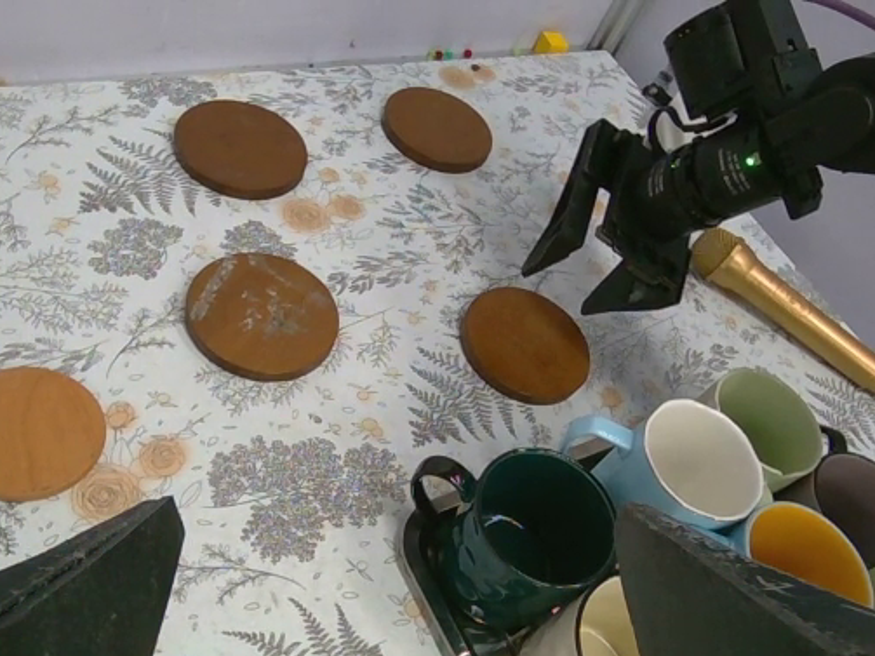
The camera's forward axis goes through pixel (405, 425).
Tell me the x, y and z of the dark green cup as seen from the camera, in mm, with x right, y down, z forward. 96, 56, 475
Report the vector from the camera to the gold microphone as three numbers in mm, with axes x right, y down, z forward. 302, -154, 701
